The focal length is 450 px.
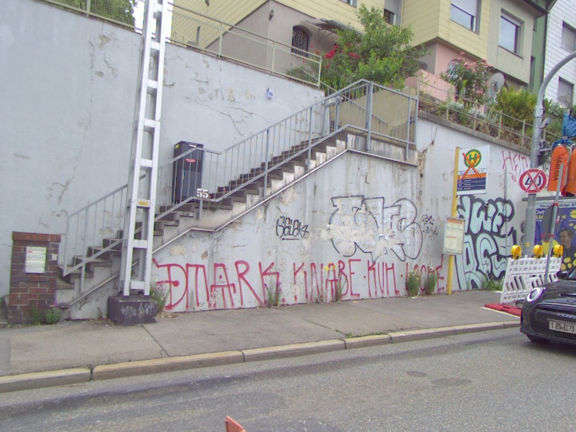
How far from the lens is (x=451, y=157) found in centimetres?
1184

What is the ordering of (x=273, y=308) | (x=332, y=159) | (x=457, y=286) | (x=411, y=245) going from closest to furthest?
(x=273, y=308)
(x=332, y=159)
(x=411, y=245)
(x=457, y=286)

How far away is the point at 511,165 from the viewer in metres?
14.6

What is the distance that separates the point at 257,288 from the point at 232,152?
129 inches

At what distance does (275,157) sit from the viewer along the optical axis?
9.95 metres

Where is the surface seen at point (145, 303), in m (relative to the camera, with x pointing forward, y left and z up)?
(6.71, 2.19, -1.29)

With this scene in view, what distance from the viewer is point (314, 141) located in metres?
10.0

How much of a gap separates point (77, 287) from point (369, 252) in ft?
20.7

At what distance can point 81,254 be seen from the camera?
6713mm

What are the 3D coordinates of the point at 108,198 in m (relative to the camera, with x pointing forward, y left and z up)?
(8.53, 3.50, 0.34)

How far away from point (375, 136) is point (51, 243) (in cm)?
742

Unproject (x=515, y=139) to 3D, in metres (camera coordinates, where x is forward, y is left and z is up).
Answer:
(16.04, -7.44, 2.40)

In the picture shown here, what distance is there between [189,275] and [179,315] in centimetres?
79

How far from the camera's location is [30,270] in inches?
244

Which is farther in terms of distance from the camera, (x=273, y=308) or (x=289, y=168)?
(x=289, y=168)

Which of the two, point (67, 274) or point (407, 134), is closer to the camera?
point (67, 274)

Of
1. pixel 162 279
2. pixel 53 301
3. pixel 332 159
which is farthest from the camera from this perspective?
pixel 332 159

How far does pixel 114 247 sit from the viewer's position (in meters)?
7.01

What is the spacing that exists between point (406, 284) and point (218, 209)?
203 inches

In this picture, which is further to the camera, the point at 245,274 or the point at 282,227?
the point at 282,227

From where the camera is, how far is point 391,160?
11.2 m

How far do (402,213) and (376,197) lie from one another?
35.3 inches

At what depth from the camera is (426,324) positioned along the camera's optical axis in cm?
770
